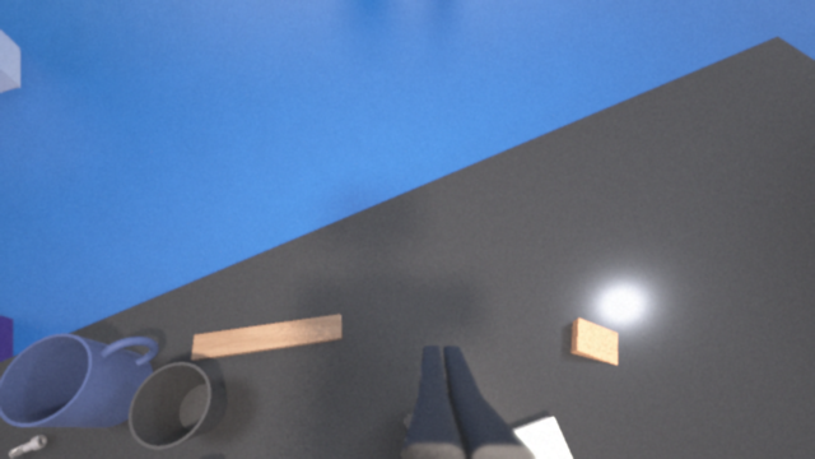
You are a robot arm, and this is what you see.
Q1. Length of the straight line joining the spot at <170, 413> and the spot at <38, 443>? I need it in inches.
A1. 6.1

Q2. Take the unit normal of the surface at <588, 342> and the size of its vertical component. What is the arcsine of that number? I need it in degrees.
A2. 72

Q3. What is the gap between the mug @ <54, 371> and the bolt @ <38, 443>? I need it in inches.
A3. 1.5

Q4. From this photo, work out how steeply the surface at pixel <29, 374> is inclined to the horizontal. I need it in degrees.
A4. 90

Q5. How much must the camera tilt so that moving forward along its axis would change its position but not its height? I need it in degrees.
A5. 62

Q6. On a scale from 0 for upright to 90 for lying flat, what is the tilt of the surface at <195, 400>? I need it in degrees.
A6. 90

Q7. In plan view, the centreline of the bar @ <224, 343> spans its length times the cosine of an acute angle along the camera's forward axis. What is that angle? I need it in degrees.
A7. 82

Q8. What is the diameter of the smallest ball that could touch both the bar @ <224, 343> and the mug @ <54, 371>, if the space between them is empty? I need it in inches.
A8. 1.5

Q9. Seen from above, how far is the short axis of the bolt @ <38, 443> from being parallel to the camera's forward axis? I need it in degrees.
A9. 25

